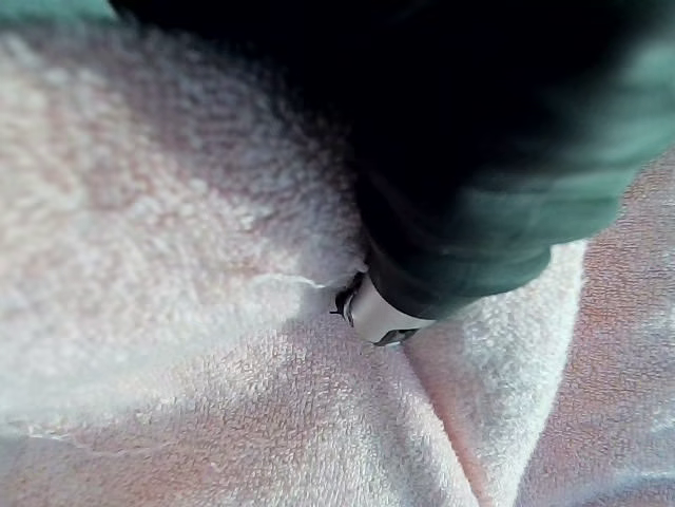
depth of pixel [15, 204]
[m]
0.057 meters

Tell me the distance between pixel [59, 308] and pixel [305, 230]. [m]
0.059 meters

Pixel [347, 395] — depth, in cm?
10.8 centimeters

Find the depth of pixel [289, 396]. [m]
0.107 meters

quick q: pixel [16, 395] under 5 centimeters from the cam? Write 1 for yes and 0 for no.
0

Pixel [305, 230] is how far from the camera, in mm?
84 millimeters

